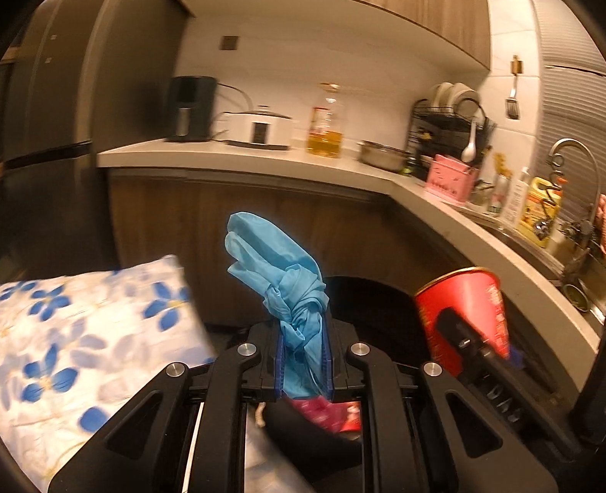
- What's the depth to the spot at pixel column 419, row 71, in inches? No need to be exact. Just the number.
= 38
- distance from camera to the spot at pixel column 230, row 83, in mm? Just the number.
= 943
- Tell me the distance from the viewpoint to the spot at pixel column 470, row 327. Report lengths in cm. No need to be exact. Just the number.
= 11
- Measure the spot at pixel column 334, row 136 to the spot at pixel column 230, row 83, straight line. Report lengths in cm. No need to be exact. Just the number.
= 60
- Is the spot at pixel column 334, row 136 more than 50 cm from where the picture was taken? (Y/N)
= Y
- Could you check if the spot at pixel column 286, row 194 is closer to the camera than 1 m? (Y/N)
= Y
